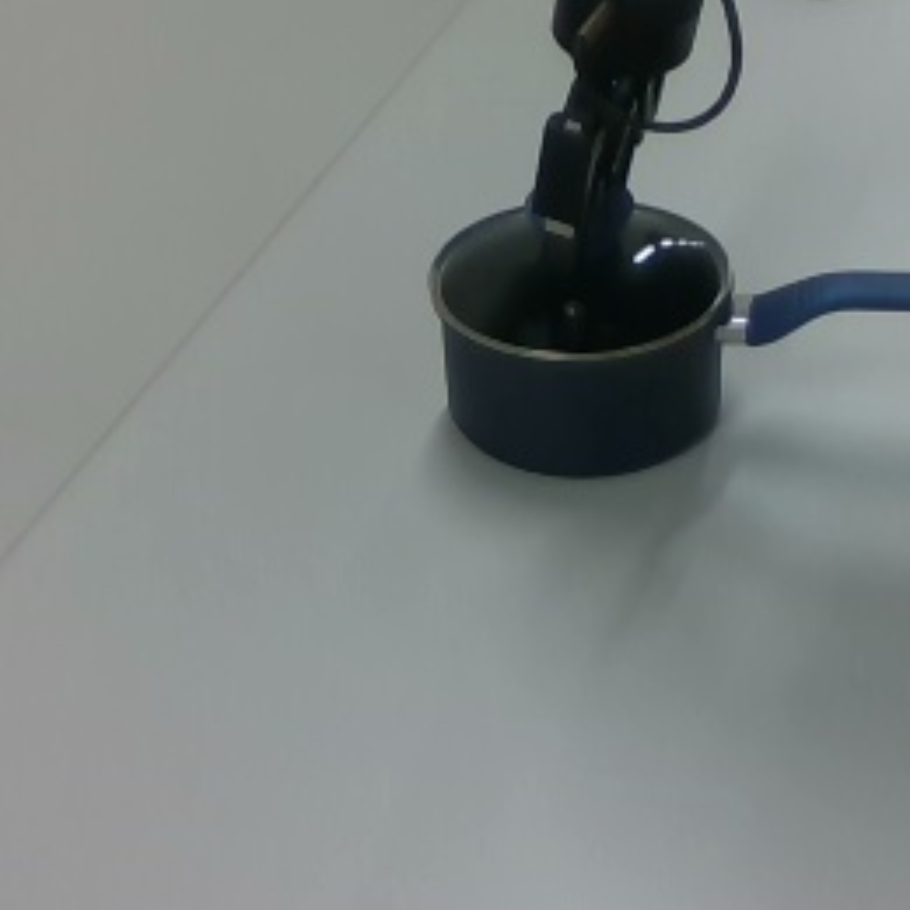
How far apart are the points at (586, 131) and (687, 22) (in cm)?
7.5
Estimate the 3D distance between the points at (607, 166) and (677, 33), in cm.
8.0
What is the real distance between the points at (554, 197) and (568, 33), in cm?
8.4
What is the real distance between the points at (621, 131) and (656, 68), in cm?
4.3
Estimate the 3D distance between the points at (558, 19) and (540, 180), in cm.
8.1
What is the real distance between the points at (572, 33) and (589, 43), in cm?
1.1
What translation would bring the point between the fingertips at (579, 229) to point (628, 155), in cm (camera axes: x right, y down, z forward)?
2.7, -4.1, 0.3
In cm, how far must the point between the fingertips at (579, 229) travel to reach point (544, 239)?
5.3
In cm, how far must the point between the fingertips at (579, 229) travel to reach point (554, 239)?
5.3
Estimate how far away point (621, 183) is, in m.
1.195
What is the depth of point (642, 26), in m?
1.056
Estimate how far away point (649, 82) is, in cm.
112.1
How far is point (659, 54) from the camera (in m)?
1.070
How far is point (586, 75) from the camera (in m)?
1.079
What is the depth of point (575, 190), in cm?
108.5
